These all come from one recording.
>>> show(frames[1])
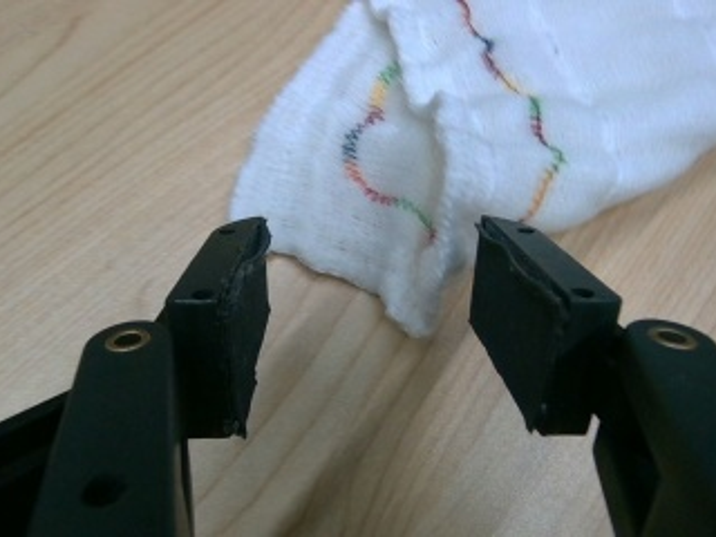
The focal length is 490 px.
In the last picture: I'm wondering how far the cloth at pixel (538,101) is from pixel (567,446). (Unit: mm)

90

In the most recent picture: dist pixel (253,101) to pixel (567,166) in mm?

94

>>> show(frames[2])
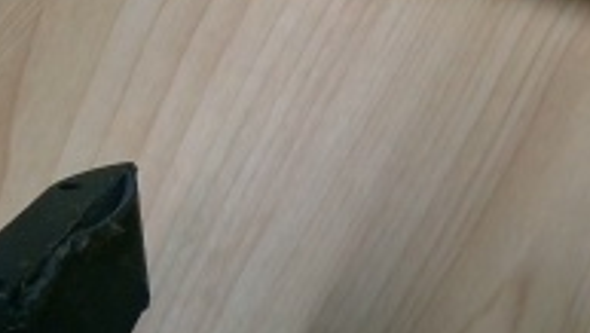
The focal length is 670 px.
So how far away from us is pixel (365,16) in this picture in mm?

153

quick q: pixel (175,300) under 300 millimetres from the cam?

Yes.

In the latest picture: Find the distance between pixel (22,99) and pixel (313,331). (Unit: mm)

94

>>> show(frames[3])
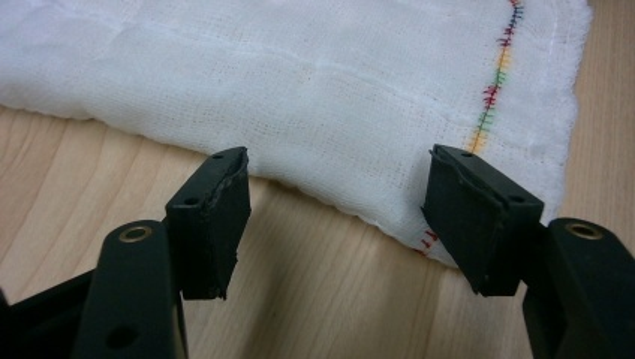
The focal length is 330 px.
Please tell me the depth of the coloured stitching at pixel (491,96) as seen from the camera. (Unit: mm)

112

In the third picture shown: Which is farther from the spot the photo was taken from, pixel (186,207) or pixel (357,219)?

pixel (357,219)

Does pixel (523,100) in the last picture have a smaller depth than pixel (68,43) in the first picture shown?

Yes.

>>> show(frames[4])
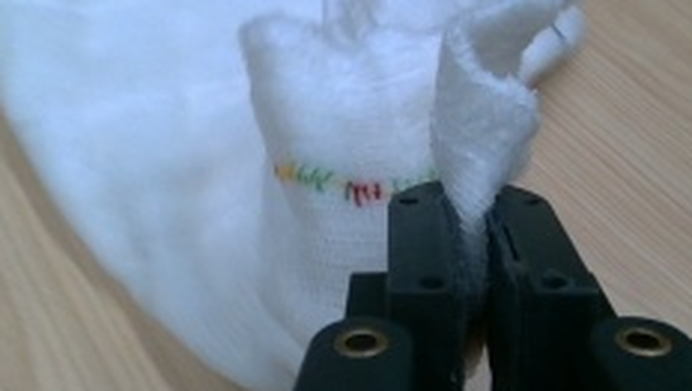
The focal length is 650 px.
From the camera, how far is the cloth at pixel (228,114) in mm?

191

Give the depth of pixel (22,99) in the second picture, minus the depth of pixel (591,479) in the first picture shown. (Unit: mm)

57

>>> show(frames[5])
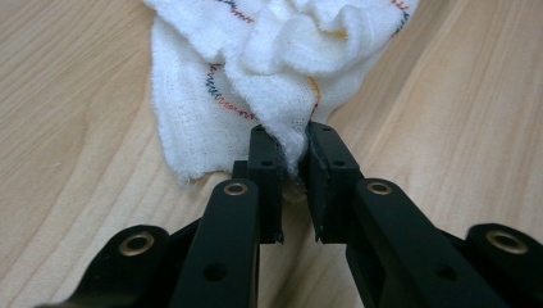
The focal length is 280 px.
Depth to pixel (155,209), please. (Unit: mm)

106

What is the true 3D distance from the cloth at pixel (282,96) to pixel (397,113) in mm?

60

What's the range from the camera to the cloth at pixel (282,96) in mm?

91

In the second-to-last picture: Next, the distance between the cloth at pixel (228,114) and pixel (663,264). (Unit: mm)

136

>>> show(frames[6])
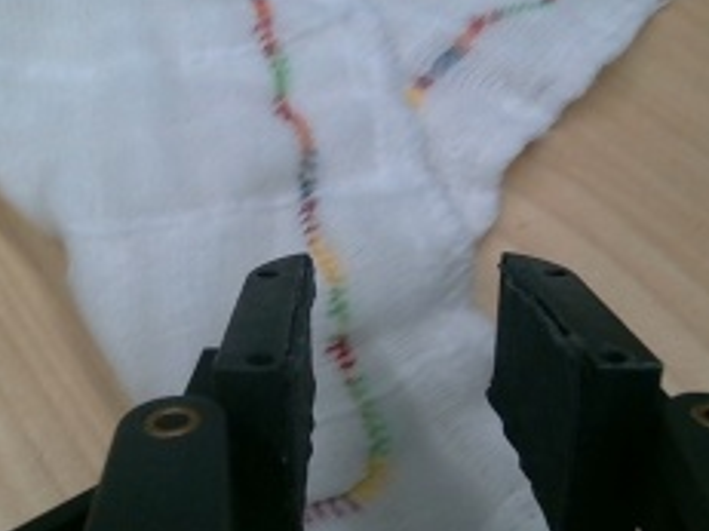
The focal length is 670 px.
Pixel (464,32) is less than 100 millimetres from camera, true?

No.

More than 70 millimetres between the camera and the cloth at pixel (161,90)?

Yes.

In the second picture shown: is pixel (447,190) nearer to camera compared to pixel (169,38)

Yes.

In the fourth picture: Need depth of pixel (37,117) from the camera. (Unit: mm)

192

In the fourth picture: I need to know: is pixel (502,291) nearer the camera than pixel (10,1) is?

Yes.

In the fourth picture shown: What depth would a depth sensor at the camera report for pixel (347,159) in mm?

123

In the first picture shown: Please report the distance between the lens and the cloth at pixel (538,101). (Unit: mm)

136

